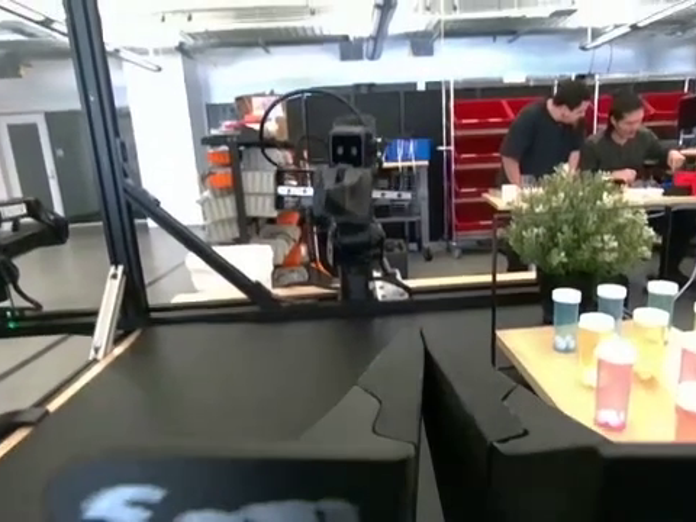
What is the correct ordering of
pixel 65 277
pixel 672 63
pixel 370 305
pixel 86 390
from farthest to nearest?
pixel 672 63 > pixel 65 277 > pixel 370 305 > pixel 86 390

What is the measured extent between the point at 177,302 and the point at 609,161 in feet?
8.846

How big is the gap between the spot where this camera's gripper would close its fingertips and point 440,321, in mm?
603

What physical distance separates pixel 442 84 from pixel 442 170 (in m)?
0.787

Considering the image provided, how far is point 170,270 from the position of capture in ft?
13.550

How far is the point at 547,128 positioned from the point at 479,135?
1483mm

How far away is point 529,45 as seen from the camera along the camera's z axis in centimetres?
466.0

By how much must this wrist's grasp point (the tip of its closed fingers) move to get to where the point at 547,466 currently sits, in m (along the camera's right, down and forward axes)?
(0.003, 0.001, -0.064)

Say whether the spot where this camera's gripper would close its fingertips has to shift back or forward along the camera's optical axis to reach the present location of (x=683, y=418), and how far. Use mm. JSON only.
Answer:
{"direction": "forward", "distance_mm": 155}

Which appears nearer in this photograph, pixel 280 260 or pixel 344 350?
pixel 344 350

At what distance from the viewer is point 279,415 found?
1.568 ft

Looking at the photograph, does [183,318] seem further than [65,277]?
No

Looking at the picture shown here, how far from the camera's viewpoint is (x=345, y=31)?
478.7cm

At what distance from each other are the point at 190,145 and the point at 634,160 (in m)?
4.060

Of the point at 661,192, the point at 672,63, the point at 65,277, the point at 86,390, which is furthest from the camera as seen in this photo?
the point at 672,63

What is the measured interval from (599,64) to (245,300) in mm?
5116

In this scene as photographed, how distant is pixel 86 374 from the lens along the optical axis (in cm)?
61.0

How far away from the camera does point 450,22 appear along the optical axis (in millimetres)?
4681

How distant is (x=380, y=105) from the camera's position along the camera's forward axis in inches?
170.68

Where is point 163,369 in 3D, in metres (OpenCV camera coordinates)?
(-0.234, 0.137, 0.606)

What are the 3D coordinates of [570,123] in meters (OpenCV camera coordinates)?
(1.304, -0.802, 2.666)

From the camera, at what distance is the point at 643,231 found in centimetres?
57.1

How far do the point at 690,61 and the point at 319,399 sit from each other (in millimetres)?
5715

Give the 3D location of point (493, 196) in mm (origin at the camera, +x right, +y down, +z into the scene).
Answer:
(887, -392, 2801)

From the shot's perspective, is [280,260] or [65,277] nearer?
[280,260]

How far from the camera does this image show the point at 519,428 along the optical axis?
59 millimetres

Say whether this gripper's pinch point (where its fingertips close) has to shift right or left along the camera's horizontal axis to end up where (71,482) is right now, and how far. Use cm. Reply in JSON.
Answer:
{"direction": "left", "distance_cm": 3.7}
